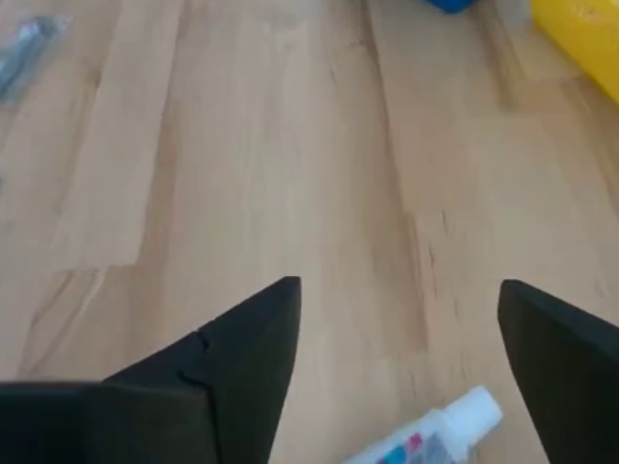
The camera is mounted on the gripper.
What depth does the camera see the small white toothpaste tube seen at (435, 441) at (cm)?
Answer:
16.5 centimeters.
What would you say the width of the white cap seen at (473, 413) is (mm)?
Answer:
20 millimeters.
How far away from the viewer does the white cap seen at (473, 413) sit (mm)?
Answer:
171 millimeters.
